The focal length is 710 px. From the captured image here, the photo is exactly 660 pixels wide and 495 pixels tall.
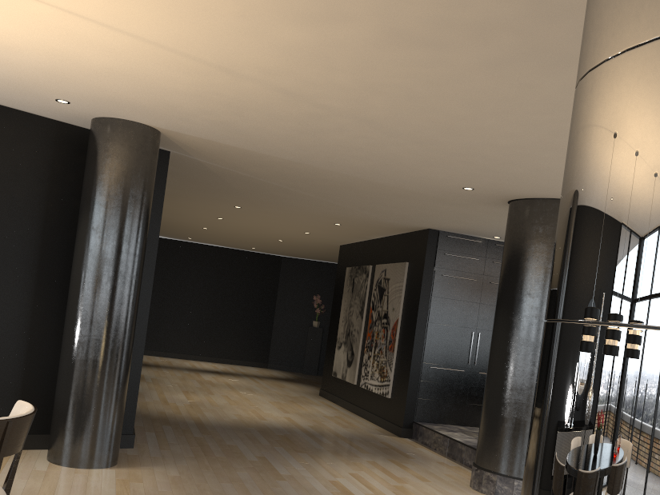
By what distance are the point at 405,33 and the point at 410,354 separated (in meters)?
6.31

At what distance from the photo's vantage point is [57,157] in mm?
5889

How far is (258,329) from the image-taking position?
55.1 ft

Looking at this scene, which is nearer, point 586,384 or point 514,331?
point 586,384

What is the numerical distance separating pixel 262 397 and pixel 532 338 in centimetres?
585

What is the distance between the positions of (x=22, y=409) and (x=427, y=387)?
21.1 feet

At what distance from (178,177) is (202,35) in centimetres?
442

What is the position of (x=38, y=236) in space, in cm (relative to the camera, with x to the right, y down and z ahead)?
(-239, -9, 578)

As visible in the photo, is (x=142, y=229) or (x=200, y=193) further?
(x=200, y=193)

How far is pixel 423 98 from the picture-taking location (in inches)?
164

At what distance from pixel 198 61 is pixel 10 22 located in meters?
0.98

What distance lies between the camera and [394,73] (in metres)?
3.82

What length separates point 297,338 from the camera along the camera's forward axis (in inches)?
664

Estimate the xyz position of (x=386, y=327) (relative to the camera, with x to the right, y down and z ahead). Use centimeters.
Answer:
(80, 113, 996)

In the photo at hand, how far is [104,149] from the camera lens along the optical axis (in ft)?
18.2

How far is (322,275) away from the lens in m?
17.0

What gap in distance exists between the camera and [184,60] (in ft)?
13.3

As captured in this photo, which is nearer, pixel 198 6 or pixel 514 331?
pixel 198 6

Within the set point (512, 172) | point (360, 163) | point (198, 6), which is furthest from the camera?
point (360, 163)

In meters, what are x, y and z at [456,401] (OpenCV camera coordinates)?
(1.67, 2.02, 9.20)

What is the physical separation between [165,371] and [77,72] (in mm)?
9365

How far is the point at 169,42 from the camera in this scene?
380 cm

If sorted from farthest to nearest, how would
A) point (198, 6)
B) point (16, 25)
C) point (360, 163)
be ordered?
point (360, 163) → point (16, 25) → point (198, 6)
